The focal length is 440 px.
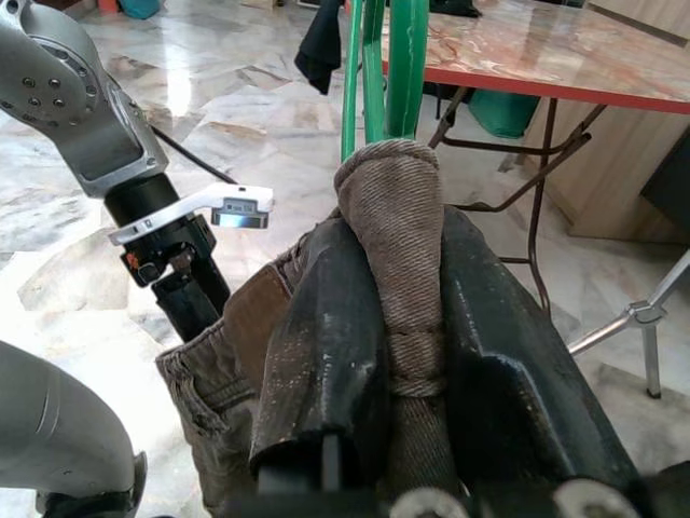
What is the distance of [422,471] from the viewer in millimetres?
61

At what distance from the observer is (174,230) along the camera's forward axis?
28.8 cm

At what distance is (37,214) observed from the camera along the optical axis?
1199 millimetres

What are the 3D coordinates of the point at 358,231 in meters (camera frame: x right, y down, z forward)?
(0.002, -0.004, 0.072)

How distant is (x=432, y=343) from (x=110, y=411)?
0.427 meters

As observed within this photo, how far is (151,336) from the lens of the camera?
97.9 cm

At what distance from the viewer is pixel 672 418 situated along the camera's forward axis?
1.021m

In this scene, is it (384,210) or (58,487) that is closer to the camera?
(384,210)

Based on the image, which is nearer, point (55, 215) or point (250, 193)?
point (250, 193)

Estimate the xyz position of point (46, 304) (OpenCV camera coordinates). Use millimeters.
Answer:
(-698, 117, 999)

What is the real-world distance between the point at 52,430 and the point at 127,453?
0.387 feet

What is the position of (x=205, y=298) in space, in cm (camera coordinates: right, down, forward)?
(-10.1, 3.1, 30.7)

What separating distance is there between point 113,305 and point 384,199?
1.108m

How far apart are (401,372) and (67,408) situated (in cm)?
37.4

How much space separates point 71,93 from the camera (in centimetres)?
24.5

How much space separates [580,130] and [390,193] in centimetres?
108.9

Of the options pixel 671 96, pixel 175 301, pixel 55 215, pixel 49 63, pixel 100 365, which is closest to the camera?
pixel 49 63

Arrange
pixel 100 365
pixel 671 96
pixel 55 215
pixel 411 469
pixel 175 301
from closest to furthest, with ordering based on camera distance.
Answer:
1. pixel 411 469
2. pixel 175 301
3. pixel 671 96
4. pixel 100 365
5. pixel 55 215

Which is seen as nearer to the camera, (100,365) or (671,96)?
(671,96)

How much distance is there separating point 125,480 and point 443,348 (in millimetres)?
482

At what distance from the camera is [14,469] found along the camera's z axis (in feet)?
1.051

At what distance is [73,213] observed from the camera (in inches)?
48.11

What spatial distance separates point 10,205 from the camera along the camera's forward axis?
3.972 feet
